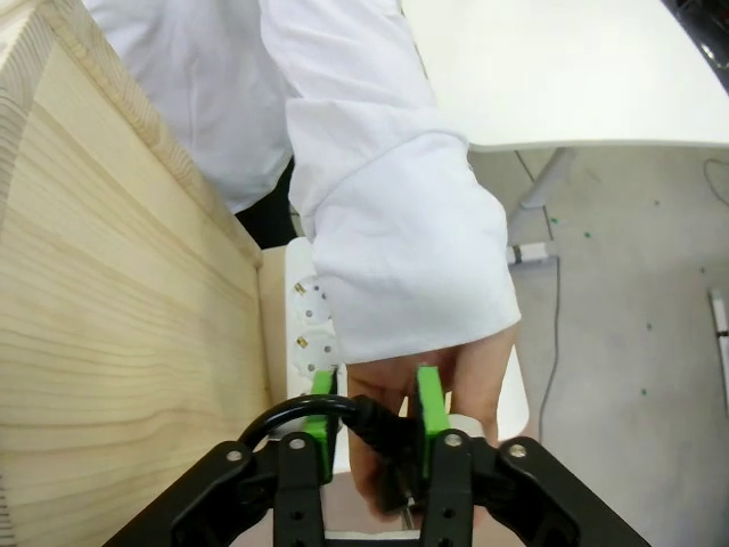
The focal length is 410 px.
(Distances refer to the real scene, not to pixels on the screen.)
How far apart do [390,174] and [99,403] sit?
137 millimetres

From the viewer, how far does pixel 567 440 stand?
118.1 centimetres

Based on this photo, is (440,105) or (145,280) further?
(440,105)

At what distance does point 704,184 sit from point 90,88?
2.19m

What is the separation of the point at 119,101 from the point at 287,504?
160mm

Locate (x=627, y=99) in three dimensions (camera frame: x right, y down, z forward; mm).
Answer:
(382, -267, 472)

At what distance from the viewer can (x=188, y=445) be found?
16.3 centimetres

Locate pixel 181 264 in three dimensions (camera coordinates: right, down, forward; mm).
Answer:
(-92, -9, 194)

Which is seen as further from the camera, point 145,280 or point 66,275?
point 145,280

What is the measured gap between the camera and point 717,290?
4.215ft

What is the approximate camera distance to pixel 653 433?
1.15 m

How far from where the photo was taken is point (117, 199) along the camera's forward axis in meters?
0.14

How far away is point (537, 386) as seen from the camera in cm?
124.1

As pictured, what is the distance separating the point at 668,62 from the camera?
49.8 centimetres

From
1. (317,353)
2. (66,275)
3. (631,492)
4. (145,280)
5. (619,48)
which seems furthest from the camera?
(631,492)

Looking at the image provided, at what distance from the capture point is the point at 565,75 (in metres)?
0.48

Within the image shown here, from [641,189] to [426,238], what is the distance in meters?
1.73
